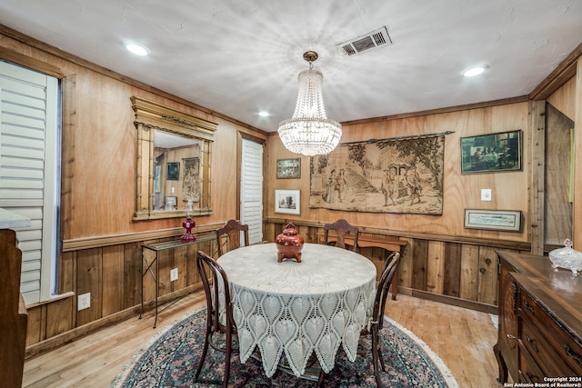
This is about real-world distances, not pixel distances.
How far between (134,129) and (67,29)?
951 mm

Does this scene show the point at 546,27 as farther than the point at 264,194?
No

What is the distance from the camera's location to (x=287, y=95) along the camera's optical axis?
2.81 metres

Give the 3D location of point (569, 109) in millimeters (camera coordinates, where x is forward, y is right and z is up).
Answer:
(2207, 2484, 754)

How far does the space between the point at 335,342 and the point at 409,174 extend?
2523mm

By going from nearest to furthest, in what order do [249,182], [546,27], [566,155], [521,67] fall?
[546,27] → [521,67] → [566,155] → [249,182]

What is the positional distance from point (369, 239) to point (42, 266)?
133 inches

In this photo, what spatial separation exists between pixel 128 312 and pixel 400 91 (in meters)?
3.66

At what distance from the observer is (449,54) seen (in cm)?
195

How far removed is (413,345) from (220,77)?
305cm

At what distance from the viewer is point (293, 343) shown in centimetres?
141

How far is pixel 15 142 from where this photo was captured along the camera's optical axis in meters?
1.84

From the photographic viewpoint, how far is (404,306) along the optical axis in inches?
118

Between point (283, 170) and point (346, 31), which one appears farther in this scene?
point (283, 170)

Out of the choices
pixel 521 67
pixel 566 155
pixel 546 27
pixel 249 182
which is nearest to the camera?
pixel 546 27

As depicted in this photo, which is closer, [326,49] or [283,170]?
[326,49]

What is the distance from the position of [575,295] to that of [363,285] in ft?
3.16

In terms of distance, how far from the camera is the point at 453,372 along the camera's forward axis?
1.87m

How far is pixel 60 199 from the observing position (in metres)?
2.07

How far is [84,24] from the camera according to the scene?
1699 millimetres

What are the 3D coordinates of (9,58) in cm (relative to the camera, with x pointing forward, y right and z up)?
(178, -203, 97)

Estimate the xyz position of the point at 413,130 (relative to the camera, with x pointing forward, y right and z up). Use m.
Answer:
(3.30, 1.63, 0.85)

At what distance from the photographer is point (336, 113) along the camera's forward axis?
3.40m
